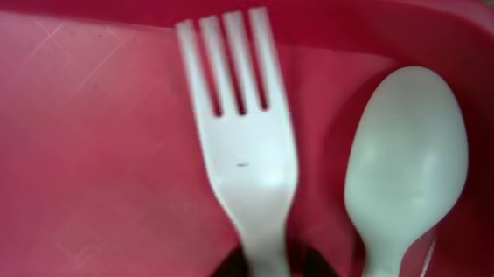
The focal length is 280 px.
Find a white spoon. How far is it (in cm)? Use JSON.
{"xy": [404, 166], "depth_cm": 7.2}
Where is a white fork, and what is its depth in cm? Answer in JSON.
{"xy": [247, 166], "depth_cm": 7.8}
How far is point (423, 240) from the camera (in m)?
0.095
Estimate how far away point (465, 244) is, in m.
0.089
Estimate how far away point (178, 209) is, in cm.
9.0
